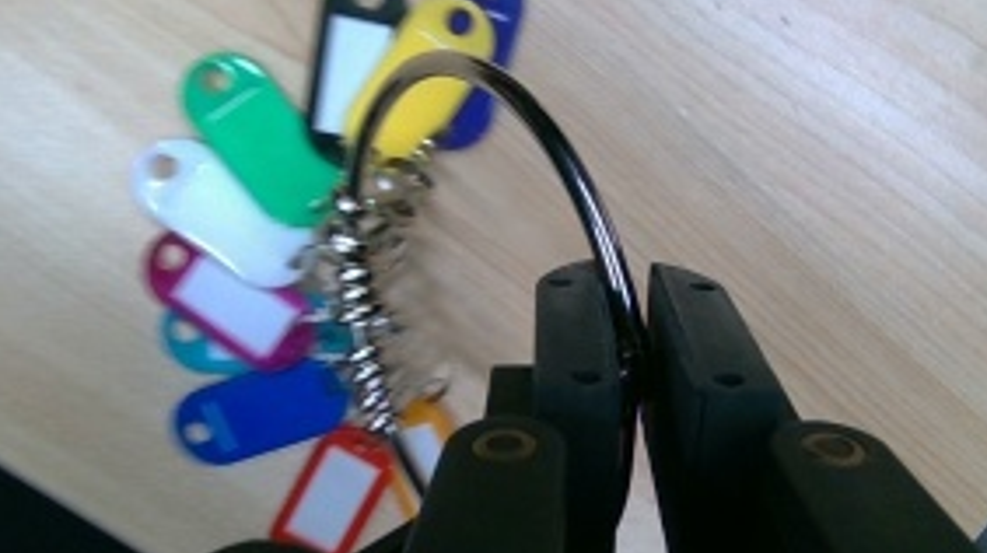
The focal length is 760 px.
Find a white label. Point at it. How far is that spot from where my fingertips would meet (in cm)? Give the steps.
Where the fingertips would meet: at (622, 345), depth ≈ 11.2 cm
White label: at (250, 316), depth ≈ 19.3 cm
Forward = object depth - fingertip depth = 19.3 - 11.2 = 8.1 cm
Right of the fingertips ≈ -8.8 cm
Down from the fingertips ≈ -0.2 cm
Distance = √(forward² + right² + down²) = √(8.1² + (-8.8)² + (-0.2)²) = 12.0 cm
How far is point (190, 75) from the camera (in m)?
0.186
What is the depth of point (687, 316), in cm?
9.4
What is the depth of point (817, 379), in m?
0.210
